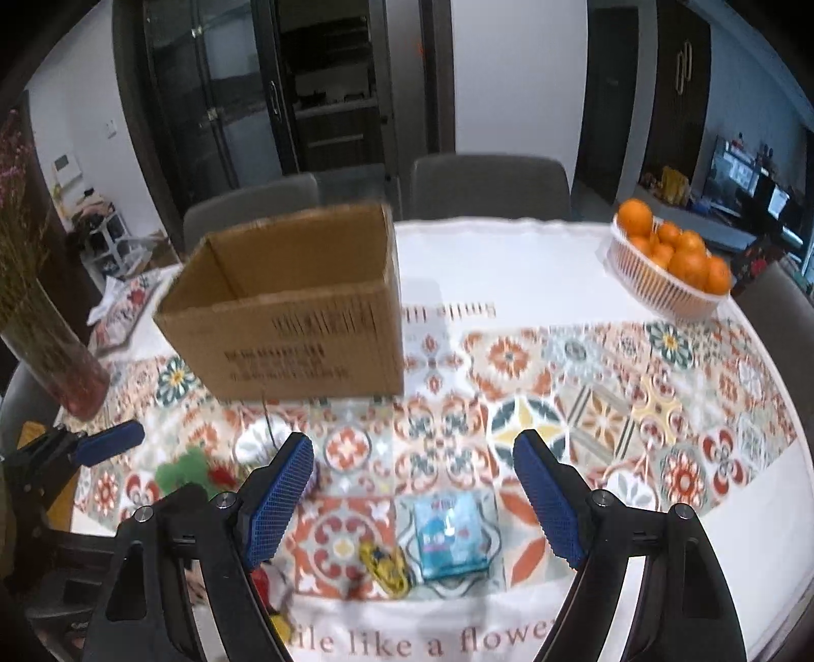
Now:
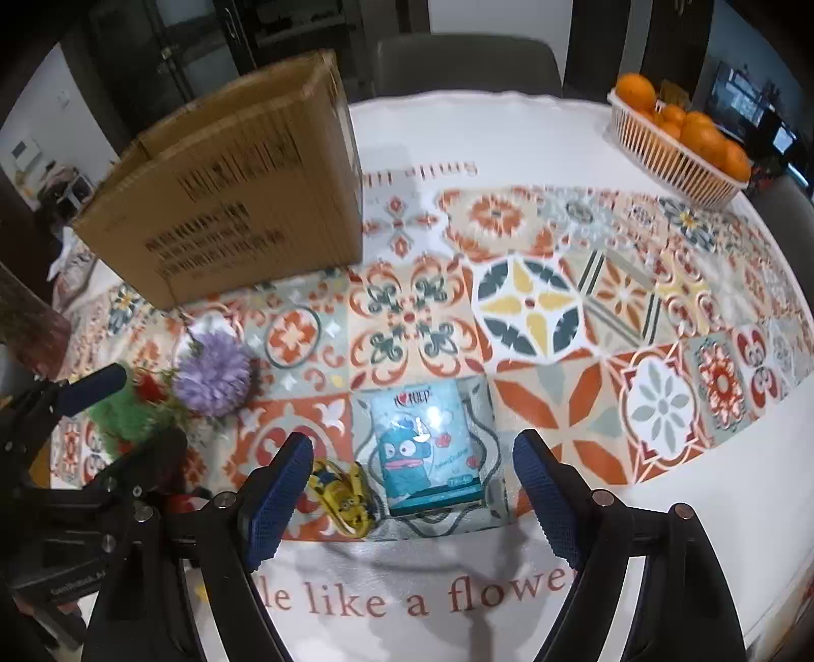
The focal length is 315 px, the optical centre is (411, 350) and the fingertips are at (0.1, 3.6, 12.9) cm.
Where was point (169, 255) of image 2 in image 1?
[245, 366]
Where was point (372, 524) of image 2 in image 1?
[409, 588]
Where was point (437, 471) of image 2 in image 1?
[458, 554]
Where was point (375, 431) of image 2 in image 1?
[414, 525]
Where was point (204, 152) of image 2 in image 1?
[300, 308]
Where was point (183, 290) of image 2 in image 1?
[246, 391]
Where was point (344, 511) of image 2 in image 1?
[392, 578]
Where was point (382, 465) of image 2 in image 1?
[420, 549]
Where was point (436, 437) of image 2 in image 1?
[459, 531]
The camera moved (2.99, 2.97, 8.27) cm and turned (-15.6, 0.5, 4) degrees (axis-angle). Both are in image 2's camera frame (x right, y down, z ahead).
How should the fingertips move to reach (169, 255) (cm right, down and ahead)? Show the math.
In image 1: (245, 366)
Lens distortion: too large to triangulate
Estimated depth ≈ 19.1 cm
Right of the camera ≈ -19.8 cm
Down from the camera ≈ -7.8 cm
From the fingertips = (right, down, depth) − fingertips = (-19.8, -7.8, 19.1) − (0.1, 3.6, 12.9) = (-19.9, -11.4, 6.2) cm
Is that point where the fingertips would close? no
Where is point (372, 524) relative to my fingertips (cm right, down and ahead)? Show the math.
In image 1: (409, 588)
Lens distortion: too large to triangulate
Estimated depth ≈ 15.7 cm
Right of the camera ≈ -2.2 cm
Down from the camera ≈ 9.8 cm
From the fingertips = (right, down, depth) − fingertips = (-2.2, 9.8, 15.7) − (0.1, 3.6, 12.9) = (-2.3, 6.2, 2.8) cm
Is that point where the fingertips would close? no
